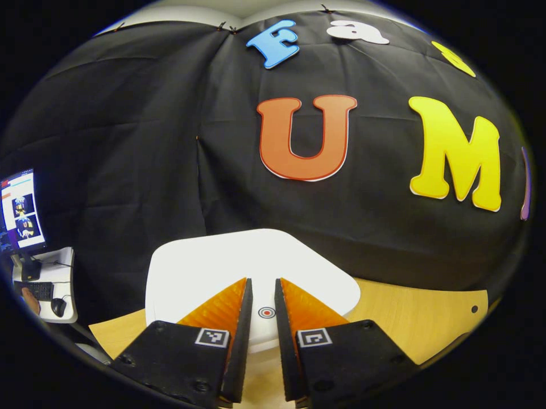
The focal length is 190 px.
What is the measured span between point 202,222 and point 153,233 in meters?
0.213

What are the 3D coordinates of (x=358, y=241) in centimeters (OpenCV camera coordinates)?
(23.2, 11.2, 44.7)

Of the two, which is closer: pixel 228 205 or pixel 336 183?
pixel 336 183

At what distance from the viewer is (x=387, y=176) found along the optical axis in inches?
14.62

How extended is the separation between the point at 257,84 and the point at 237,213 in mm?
536

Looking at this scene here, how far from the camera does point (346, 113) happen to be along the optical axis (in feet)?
1.283

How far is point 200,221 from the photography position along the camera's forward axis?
702 mm

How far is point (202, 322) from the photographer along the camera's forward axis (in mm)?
76

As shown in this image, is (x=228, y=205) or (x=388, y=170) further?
(x=228, y=205)

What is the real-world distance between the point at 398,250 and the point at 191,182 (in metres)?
0.741

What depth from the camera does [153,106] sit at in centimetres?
47.0

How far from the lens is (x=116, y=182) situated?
47.5cm

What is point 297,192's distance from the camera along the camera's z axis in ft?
1.655

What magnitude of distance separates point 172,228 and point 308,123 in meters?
0.642

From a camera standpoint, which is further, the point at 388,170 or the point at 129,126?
the point at 129,126

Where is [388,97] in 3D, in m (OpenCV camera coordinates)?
(0.295, -0.312, 0.317)

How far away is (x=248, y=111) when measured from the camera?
52.9cm
